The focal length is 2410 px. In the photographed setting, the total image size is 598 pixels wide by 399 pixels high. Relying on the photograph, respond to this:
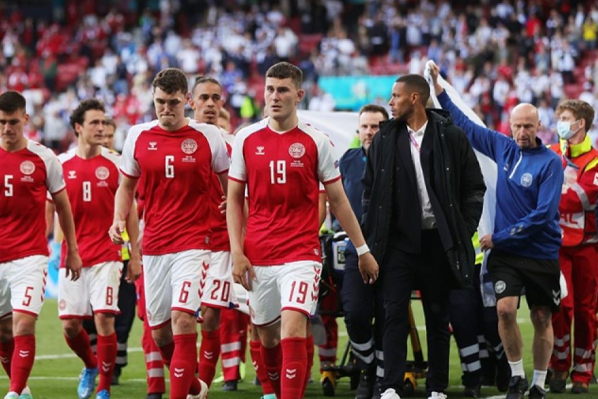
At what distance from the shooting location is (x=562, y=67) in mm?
55161

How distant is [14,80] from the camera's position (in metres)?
70.9

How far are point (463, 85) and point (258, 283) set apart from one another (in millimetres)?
42203

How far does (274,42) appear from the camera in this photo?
67.9 meters

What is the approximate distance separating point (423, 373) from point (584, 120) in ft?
8.48

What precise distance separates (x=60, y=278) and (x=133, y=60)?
51.5 meters

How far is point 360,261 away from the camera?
49.8ft

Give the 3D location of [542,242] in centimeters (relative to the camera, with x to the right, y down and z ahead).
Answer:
(183, 32, 1805)

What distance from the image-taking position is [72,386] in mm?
21742

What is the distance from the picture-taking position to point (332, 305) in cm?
2095

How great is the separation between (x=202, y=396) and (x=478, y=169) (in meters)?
2.44

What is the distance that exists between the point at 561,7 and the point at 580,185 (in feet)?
135

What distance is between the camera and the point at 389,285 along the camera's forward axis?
16.1m

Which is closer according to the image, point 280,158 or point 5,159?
point 280,158

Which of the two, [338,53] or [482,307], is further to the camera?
[338,53]

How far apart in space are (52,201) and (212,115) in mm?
1570

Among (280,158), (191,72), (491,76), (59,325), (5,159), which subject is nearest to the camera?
(280,158)

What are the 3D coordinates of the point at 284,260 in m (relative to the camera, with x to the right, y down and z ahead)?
(-0.09, 0.37, 14.73)

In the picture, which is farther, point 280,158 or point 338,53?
point 338,53

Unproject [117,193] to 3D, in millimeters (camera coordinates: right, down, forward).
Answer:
(-1224, -42, 16275)

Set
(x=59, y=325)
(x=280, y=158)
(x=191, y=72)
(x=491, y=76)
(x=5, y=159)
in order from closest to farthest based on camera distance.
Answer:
(x=280, y=158) → (x=5, y=159) → (x=59, y=325) → (x=491, y=76) → (x=191, y=72)

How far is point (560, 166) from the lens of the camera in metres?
18.3

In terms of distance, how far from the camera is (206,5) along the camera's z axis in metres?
76.2
